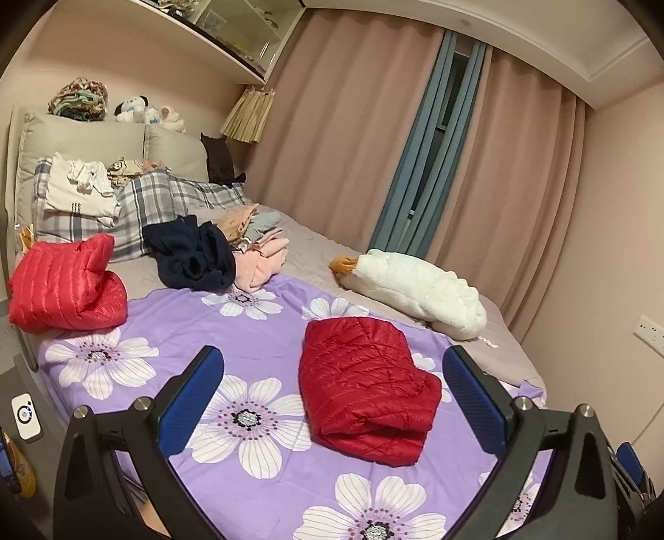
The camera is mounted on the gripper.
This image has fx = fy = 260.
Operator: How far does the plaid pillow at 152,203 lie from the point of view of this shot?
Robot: 0.780 m
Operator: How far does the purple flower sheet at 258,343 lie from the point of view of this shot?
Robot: 0.588 m
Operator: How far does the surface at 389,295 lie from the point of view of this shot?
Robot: 0.882 m
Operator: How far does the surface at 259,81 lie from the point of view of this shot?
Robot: 1.373 m
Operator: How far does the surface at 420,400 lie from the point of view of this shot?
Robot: 0.407 m
